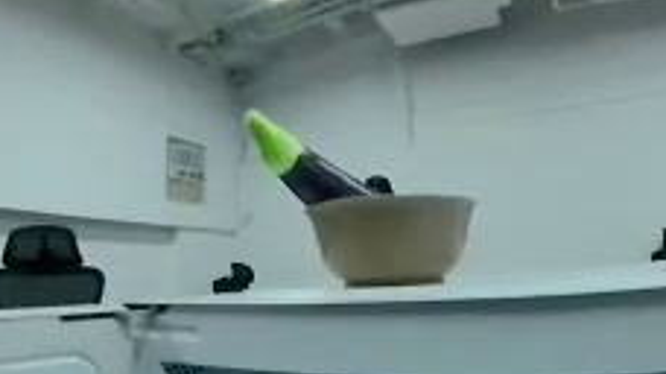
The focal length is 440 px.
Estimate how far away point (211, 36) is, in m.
3.359
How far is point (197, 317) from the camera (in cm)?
24.0
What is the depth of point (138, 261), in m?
3.414
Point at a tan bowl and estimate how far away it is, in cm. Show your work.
Position in the image: (372, 238)
Edge pixels: (319, 241), (465, 241)
Size in pixels = 465 − 319 = 146 px
Actual size ≈ 9.9 cm
Distance = focal length × actual size ÷ size in pixels = 440 × 9.9 ÷ 146 = 29.8 cm
